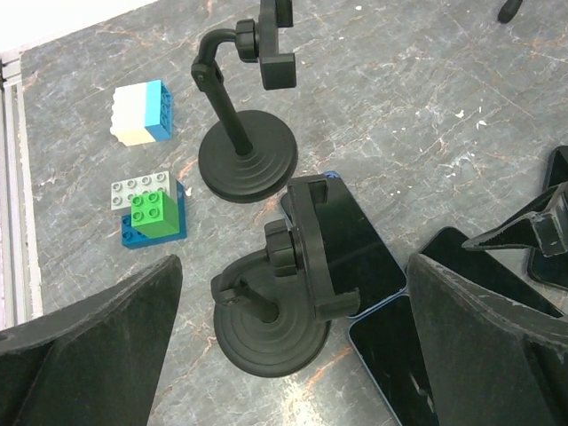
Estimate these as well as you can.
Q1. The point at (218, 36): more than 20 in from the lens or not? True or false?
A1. False.

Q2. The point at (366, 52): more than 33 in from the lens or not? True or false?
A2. False.

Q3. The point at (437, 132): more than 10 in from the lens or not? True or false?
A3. True.

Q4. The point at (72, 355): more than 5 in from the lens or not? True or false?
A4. False.

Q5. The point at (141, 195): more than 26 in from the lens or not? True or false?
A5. False.

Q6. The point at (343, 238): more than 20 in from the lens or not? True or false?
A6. False.

